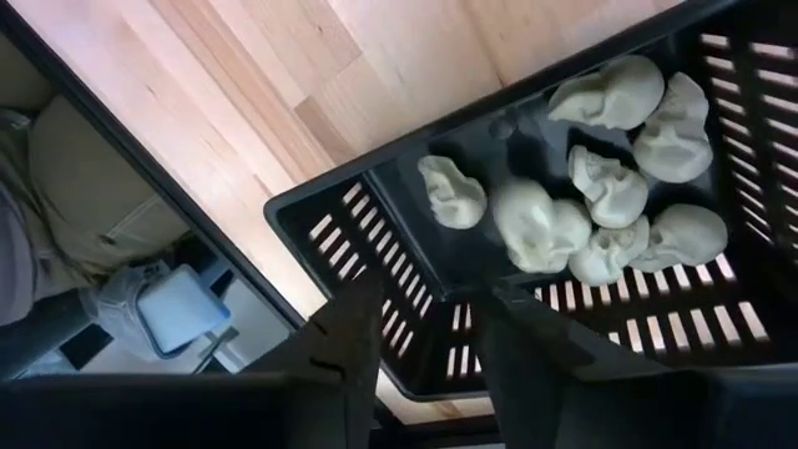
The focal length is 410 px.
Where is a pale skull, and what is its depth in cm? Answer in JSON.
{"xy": [688, 237], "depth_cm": 14.7}
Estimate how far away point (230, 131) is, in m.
0.210
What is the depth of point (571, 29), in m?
0.137
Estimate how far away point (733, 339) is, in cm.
13.6
